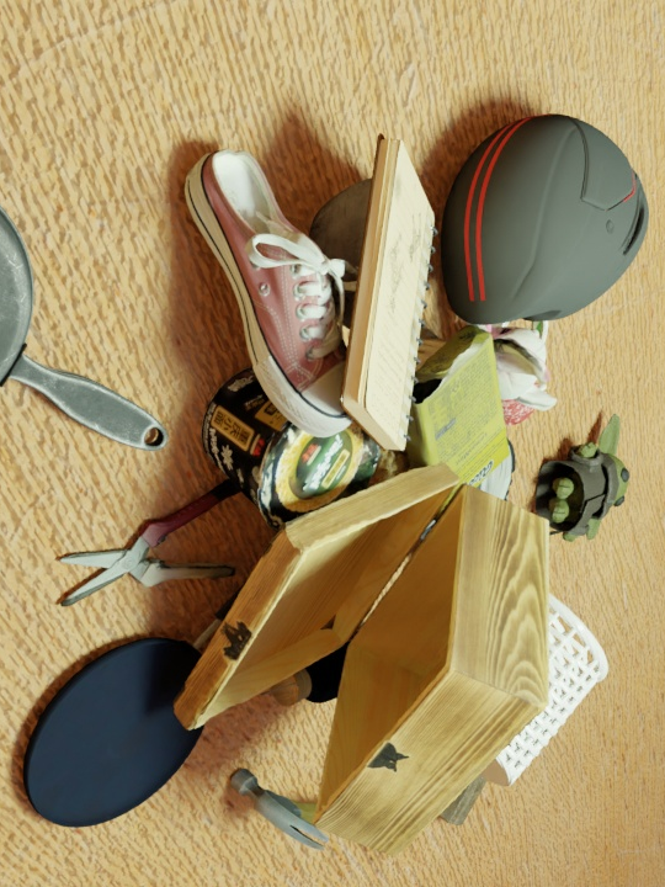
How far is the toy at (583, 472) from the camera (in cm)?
147.1
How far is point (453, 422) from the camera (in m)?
1.11
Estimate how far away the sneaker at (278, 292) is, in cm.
88.1
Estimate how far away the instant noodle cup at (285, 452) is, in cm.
100.0
